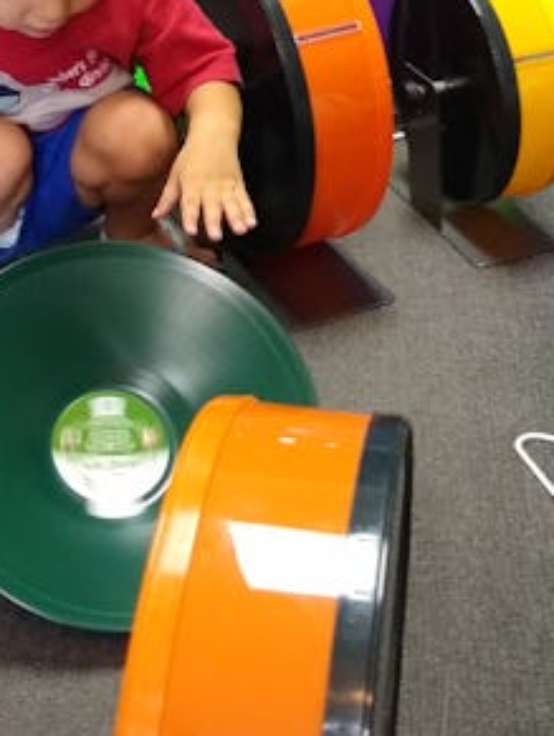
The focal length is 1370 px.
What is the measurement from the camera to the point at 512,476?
1.06 metres

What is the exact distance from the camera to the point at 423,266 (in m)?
1.30

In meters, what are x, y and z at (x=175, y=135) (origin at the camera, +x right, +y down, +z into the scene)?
(-0.08, -0.19, 1.12)

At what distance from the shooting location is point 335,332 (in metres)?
1.21

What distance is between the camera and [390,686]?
25.0 inches

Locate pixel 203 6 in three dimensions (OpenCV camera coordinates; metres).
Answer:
(-0.07, -0.33, 1.23)

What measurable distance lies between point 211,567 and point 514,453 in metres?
0.56

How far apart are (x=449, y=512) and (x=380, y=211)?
456 millimetres

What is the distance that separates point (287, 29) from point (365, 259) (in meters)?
0.29

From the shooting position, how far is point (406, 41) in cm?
138

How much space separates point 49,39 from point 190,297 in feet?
0.83

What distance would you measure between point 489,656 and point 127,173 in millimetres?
470

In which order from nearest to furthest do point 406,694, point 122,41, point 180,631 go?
point 180,631 < point 406,694 < point 122,41

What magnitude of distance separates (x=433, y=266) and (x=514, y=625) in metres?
0.45

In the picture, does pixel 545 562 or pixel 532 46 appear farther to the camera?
pixel 532 46

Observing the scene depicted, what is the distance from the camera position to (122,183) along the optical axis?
113 centimetres

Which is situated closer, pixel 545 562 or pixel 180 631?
pixel 180 631

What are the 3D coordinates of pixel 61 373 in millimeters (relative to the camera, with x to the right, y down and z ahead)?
(-154, 3, 983)

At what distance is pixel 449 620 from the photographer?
940mm

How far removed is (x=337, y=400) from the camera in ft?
3.72

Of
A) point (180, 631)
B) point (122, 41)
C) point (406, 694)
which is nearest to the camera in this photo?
point (180, 631)

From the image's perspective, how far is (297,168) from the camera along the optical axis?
1132mm

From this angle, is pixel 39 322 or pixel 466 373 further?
pixel 466 373
